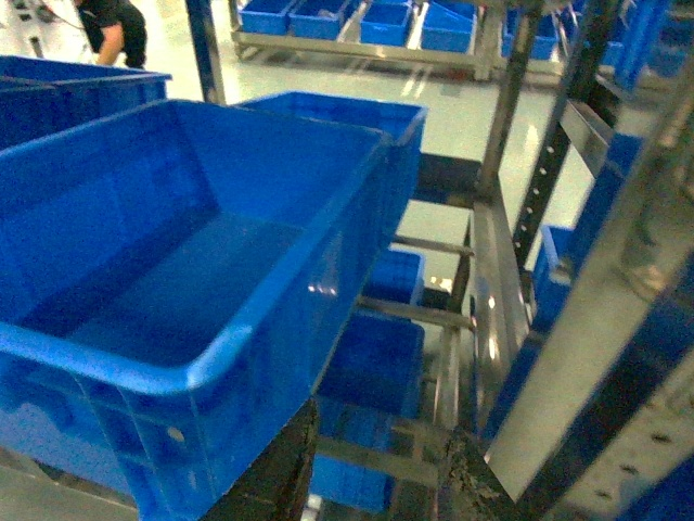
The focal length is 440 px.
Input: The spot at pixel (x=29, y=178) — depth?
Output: Roughly 42.3 centimeters
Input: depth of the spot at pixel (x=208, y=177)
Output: Roughly 64.2 centimeters
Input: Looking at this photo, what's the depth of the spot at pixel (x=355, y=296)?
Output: Roughly 49.8 centimeters
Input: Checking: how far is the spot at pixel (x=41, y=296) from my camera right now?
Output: Roughly 45.8 centimeters
